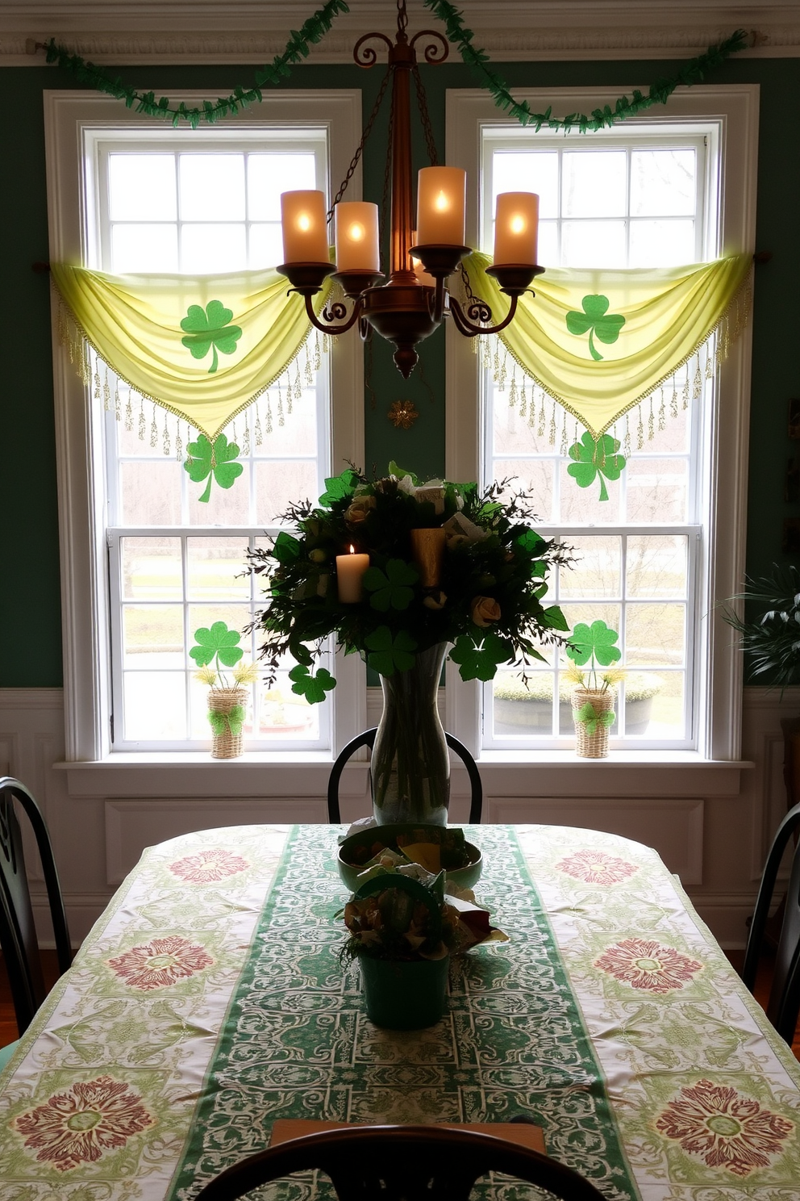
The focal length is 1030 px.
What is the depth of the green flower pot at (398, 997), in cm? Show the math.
Opposite edges: (358, 964), (449, 964)
True size ~ 12.6 cm
Size in the image = 449 - 358 = 91 px
Distance from the camera = focal length * true size / size in the image = 1030 * 12.6 / 91 = 142.6 cm
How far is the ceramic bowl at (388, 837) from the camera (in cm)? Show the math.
Opposite edges: (337, 858), (481, 855)
True size ~ 25.0 cm
Size in the image = sqrt((481 - 337)**2 + (858 - 855)**2) = 144 px
Distance from the camera = focal length * true size / size in the image = 1030 * 25.0 / 144 = 178.8 cm
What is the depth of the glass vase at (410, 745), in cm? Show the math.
Opposite edges: (433, 645), (432, 825)
True size ~ 31.9 cm
Size in the image = sqrt((433 - 432)**2 + (825 - 645)**2) = 180 px
Distance from the camera = focal length * true size / size in the image = 1030 * 31.9 / 180 = 182.5 cm
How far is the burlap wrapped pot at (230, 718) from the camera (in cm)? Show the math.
Opposite edges: (227, 687), (227, 758)
True size ~ 24.4 cm
Size in the image = 758 - 687 = 71 px
Distance from the camera = focal length * true size / size in the image = 1030 * 24.4 / 71 = 354.0 cm
